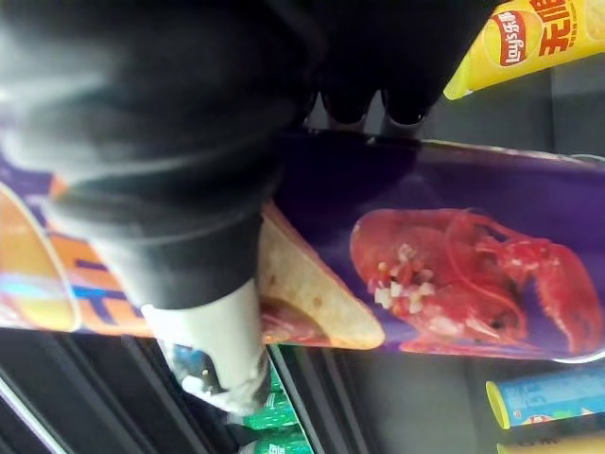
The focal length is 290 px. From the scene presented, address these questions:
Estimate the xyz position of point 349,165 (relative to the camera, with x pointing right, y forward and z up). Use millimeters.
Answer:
(16, 87, 22)

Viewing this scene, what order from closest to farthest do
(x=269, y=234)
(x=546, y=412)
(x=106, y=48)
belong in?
(x=106, y=48)
(x=269, y=234)
(x=546, y=412)

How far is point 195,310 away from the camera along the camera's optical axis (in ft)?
0.22

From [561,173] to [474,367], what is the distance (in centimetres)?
60.9

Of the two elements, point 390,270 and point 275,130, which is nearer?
point 275,130

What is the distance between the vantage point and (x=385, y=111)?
0.10 m

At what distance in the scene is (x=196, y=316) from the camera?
0.219 feet

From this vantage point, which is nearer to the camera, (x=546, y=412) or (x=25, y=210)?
(x=25, y=210)

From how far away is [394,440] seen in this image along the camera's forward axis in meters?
0.66

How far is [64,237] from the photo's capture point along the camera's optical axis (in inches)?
3.11

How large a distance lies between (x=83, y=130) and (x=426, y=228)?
8.9cm

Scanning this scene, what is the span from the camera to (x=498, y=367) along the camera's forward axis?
55.7cm

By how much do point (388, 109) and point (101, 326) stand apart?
0.12 metres

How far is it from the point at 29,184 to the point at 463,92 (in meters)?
0.32

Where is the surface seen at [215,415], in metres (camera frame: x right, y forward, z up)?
(-0.189, 0.657, -0.407)

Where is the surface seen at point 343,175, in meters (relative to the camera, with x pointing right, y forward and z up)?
(0.014, 0.087, 0.019)

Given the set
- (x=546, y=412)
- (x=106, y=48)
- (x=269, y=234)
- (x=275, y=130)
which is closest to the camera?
(x=106, y=48)

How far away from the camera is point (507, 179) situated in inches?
3.55

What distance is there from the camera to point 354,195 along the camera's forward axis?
8.8 cm

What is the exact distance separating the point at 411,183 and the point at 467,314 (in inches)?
1.87

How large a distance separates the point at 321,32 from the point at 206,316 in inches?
2.53

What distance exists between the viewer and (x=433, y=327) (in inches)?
3.77

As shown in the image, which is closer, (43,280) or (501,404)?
(43,280)
